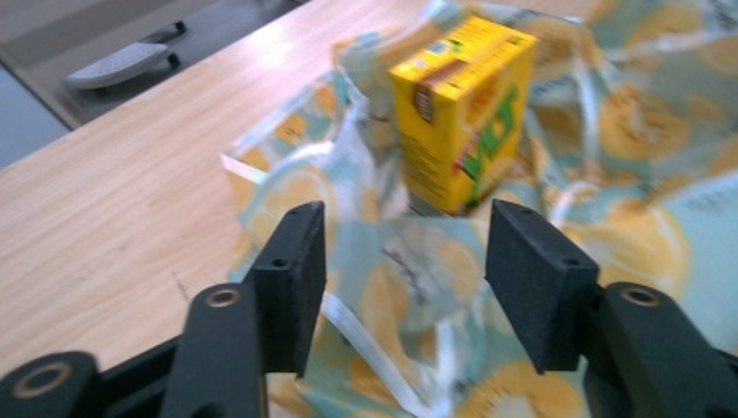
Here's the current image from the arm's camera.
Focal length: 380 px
the lemon-patterned bag at [418, 295] camera depth (mm): 196
pixel [418, 291] distance to camera (mm): 197
pixel [115, 331] camera range (mm): 243
